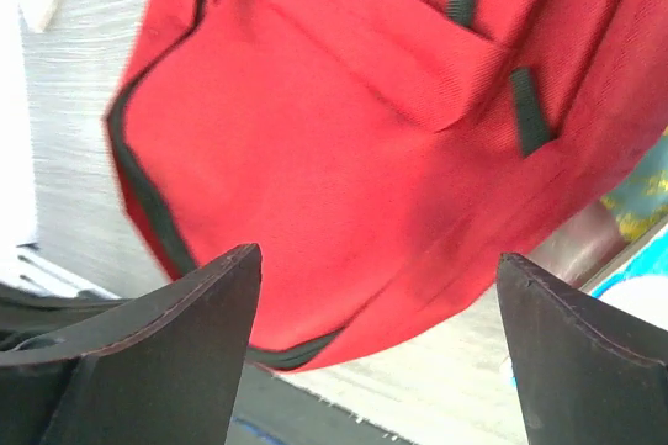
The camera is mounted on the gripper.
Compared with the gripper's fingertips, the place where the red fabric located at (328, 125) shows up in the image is higher.
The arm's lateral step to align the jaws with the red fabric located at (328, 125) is 3 cm left.
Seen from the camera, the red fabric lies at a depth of 26 cm.
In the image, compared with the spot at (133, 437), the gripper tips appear higher.
